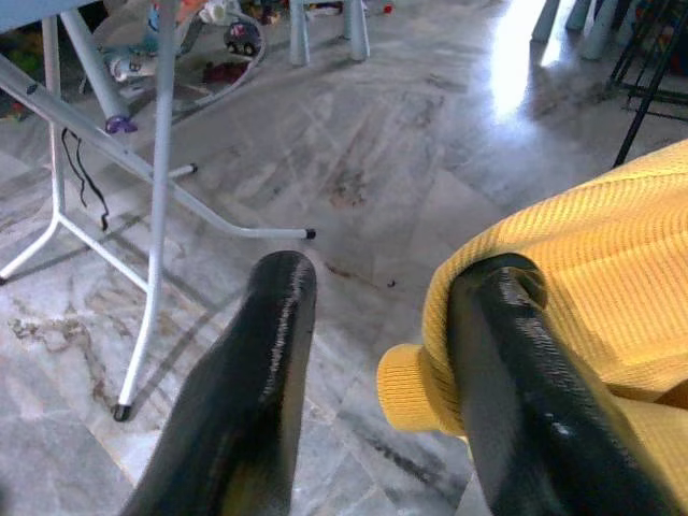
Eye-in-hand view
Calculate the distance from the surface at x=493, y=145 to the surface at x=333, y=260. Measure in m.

roughly 0.680m

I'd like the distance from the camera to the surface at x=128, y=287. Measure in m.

roughly 1.006m

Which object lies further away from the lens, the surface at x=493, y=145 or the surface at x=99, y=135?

the surface at x=493, y=145

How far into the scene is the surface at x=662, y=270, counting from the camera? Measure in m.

roughly 0.093m

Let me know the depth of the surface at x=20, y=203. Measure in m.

roughly 1.188m

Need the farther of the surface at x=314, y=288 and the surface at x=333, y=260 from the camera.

the surface at x=333, y=260

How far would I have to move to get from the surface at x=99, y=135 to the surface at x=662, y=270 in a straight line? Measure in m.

roughly 0.781m

